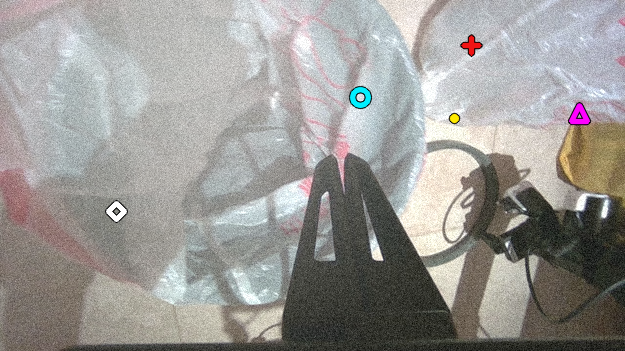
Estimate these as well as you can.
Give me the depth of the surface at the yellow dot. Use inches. 18.1
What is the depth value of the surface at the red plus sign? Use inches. 16.9
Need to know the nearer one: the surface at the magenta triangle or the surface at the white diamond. surface at the white diamond
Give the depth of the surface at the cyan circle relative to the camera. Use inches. 9.2
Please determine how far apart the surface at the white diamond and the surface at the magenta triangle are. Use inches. 21.0
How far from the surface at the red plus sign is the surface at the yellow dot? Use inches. 3.9
